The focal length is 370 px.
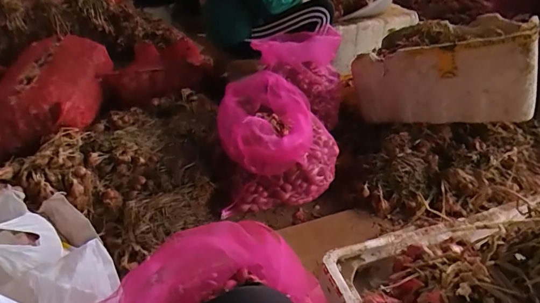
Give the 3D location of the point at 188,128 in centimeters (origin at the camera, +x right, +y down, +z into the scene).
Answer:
(-28.0, -8.0, 127.8)

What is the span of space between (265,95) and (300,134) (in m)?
0.23

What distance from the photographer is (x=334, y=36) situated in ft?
4.26

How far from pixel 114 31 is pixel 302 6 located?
0.91 metres

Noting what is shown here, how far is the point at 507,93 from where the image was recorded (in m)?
1.19

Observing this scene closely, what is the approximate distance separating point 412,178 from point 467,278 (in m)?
0.80

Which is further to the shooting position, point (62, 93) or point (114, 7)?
point (114, 7)

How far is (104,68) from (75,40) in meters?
0.19

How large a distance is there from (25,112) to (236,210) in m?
0.72

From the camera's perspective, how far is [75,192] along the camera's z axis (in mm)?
1006

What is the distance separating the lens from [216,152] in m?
1.27

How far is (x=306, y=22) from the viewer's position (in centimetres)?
152.1

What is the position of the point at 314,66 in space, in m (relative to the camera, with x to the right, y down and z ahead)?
(0.158, -0.303, 1.325)

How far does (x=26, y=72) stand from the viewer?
132.4cm

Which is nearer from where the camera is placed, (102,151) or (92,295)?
(92,295)

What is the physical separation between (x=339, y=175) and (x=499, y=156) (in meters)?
0.53

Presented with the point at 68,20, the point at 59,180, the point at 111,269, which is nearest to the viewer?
the point at 111,269

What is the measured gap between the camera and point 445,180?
1.16 meters

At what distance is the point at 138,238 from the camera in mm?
977

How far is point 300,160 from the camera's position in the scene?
107.0cm

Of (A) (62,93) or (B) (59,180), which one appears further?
(A) (62,93)

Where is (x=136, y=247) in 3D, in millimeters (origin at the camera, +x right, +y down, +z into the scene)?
(-349, 251, 972)

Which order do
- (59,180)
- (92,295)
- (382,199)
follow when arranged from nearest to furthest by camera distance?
(92,295) → (59,180) → (382,199)
